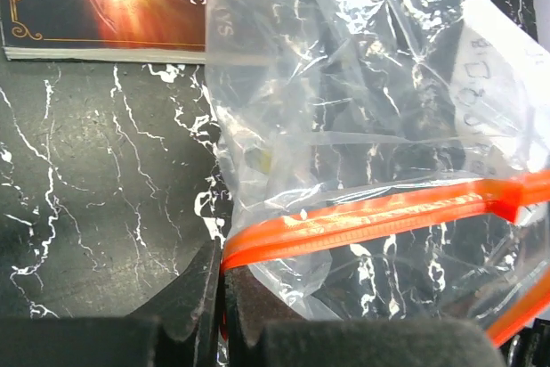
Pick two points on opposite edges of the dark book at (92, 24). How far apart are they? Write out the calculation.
True size ~ 14.1 cm
Edge pixels: (1, 24), (205, 24)
Size in pixels = 205 - 1 = 204 px
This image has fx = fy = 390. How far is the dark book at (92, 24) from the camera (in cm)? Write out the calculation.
Depth = focal length * true size / size in pixels = 390 * 14.1 / 204 = 27.0 cm
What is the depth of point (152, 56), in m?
0.289
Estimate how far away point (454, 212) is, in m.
0.141
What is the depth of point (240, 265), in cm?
11.4
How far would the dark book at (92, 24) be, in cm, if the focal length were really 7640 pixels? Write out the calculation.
Depth = focal length * true size / size in pixels = 7640 * 14.1 / 204 = 528.1 cm
